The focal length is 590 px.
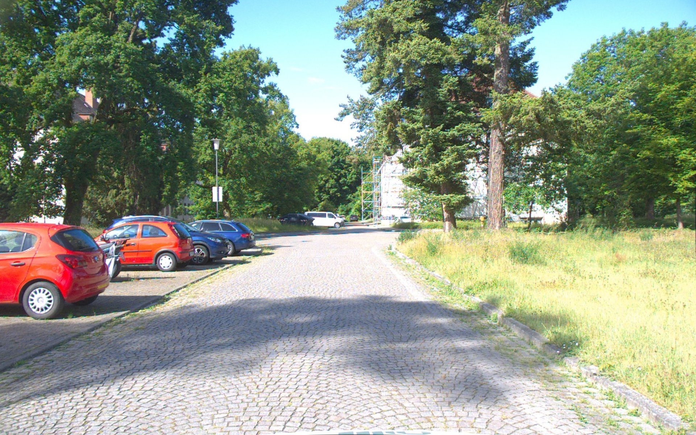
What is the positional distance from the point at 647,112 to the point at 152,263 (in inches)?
1390

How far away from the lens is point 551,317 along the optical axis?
7.97 metres

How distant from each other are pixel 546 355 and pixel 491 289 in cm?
385

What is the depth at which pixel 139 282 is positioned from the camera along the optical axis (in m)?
14.3

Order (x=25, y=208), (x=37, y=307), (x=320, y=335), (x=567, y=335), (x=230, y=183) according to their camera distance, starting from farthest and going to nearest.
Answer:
(x=230, y=183), (x=25, y=208), (x=37, y=307), (x=320, y=335), (x=567, y=335)

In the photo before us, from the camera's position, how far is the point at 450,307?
10.0 meters

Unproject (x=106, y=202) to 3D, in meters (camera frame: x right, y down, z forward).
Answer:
(-23.58, -1.05, 55.70)

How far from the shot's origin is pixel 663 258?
15.1 meters

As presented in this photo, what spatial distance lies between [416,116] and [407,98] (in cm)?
294

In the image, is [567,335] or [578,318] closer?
[567,335]

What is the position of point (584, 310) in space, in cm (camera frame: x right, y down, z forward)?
(309, 123, 785)

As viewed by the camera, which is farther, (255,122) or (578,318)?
(255,122)

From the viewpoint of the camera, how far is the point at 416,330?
7.86 meters

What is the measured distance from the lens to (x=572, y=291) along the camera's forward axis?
10.2 metres

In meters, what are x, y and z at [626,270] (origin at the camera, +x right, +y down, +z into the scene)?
(6.42, 1.26, 13.78)

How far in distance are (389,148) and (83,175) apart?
18923 millimetres

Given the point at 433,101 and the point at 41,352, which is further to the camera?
the point at 433,101

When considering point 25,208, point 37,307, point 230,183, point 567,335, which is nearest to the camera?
point 567,335

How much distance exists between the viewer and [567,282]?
38.7ft

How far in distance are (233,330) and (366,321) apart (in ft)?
6.24

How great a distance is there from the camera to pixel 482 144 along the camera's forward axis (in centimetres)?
3606

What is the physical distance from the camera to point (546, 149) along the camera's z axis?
96.4 feet

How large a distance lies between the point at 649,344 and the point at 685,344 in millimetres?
492
